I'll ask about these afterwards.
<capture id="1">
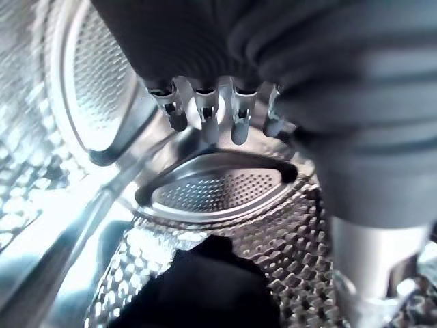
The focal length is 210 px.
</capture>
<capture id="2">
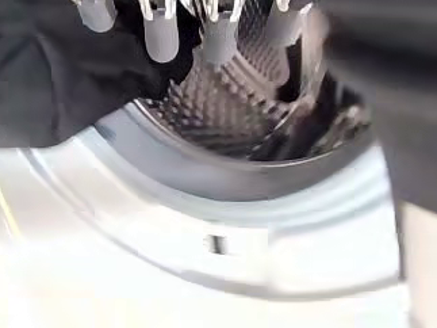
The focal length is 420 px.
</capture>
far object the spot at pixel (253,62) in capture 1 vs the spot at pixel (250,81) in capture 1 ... spot at pixel (250,81) in capture 1
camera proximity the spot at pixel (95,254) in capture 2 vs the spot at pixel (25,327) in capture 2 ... spot at pixel (95,254) in capture 2
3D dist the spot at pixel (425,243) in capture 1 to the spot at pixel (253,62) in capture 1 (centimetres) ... 7.8
